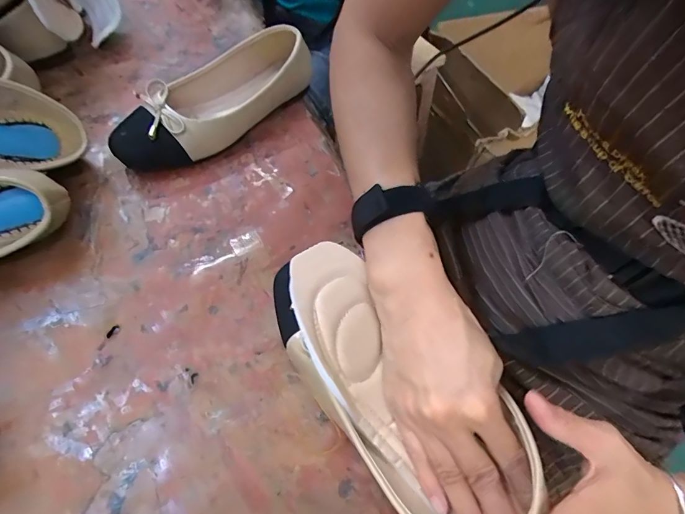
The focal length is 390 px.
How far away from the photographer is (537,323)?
319 millimetres

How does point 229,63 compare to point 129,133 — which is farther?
point 229,63

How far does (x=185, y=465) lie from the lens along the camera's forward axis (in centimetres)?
26.0

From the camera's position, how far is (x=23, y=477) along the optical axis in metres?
0.254

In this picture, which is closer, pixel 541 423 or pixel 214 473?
pixel 541 423

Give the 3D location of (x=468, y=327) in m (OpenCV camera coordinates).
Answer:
(0.080, 0.045, 0.245)

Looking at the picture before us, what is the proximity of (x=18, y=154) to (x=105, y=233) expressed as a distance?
0.381 feet

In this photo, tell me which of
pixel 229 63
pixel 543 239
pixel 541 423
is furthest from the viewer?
pixel 229 63

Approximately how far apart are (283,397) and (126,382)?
0.118 metres

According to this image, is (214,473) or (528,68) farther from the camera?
(528,68)

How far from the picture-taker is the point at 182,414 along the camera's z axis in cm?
27.7

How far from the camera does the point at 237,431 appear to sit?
273 mm

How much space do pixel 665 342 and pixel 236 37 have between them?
0.602m

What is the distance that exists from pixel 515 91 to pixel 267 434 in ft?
4.202

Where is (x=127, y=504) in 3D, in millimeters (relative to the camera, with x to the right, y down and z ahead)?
(-138, 159, 248)

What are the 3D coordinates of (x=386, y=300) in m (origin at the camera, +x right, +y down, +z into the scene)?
(0.030, 0.030, 0.269)

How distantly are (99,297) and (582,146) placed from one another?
404mm

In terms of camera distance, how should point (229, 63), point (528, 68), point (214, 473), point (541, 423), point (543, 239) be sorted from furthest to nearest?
point (528, 68) > point (229, 63) > point (543, 239) > point (214, 473) > point (541, 423)

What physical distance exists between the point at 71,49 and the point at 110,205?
0.267m

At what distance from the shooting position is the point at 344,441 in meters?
0.270

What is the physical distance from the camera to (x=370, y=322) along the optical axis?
11.18 inches

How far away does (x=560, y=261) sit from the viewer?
0.307m

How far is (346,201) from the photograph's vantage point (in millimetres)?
387
